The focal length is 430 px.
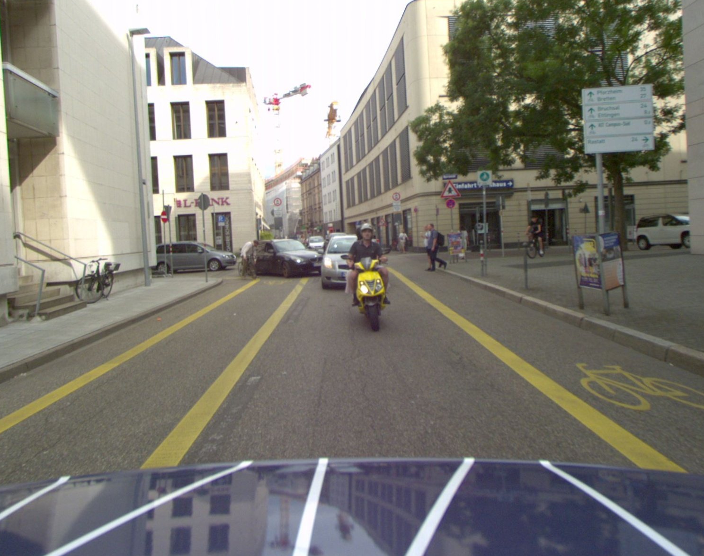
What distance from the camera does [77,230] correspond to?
1013 cm

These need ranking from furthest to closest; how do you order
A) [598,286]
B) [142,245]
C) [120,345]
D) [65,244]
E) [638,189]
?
[638,189], [142,245], [65,244], [120,345], [598,286]

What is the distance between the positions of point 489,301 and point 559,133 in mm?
10568

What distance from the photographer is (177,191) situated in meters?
28.7

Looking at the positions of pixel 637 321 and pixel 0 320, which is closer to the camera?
pixel 637 321

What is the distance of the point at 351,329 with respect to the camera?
305 inches

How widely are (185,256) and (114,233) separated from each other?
937 cm

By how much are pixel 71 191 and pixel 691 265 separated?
16457 mm

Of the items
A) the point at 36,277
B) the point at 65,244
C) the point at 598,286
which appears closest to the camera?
the point at 598,286

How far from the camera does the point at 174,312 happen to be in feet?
34.7

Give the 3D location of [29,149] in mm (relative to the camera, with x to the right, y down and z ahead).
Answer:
(-7593, -2987, 9362)

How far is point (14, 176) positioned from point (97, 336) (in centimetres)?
497

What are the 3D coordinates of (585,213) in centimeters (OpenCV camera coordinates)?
(1653, -472, 3189)

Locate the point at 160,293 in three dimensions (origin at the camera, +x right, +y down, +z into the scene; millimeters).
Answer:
(-6118, 461, 13312)

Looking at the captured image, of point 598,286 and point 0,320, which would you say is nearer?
point 598,286

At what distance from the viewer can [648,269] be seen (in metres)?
12.4

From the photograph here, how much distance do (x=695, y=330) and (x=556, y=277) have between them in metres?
6.14

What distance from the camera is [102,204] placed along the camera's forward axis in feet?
37.6

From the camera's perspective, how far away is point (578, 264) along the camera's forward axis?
290 inches

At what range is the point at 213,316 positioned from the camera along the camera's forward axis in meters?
9.71

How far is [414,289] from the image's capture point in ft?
41.1

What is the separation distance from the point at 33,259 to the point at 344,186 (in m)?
59.9

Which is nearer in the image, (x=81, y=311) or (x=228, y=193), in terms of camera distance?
(x=81, y=311)
